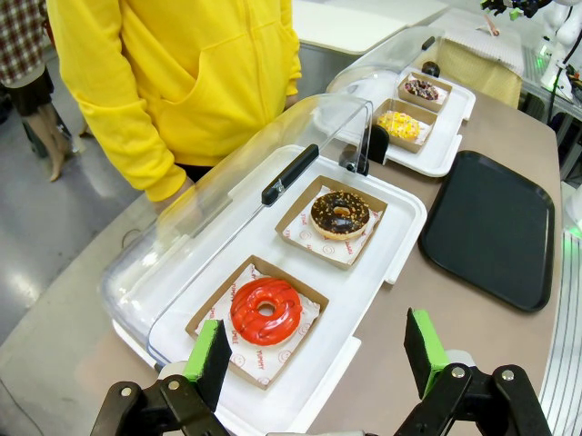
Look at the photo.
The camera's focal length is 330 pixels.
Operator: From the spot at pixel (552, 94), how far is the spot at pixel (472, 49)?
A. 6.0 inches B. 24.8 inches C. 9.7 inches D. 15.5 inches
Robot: D.
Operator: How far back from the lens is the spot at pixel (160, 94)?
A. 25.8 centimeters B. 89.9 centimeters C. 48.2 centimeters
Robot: C.
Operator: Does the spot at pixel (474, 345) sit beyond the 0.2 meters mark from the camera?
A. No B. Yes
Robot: B.
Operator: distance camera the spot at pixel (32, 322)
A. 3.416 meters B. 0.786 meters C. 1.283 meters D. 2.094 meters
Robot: C.
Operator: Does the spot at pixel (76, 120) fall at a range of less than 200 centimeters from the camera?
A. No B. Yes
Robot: A.
